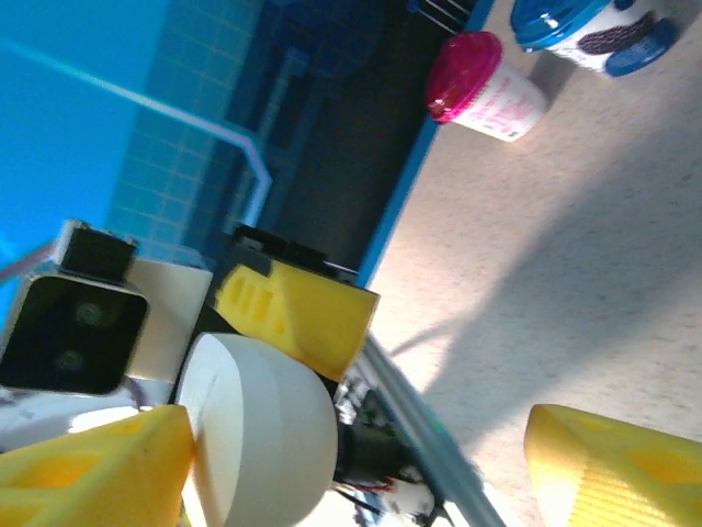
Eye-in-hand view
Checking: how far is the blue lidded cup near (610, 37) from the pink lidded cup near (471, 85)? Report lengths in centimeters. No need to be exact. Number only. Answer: 12
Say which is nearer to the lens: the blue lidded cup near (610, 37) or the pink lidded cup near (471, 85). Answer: blue lidded cup
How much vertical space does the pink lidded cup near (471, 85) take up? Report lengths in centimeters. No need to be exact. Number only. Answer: 11
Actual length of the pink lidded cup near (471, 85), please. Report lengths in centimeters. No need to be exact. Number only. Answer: 13
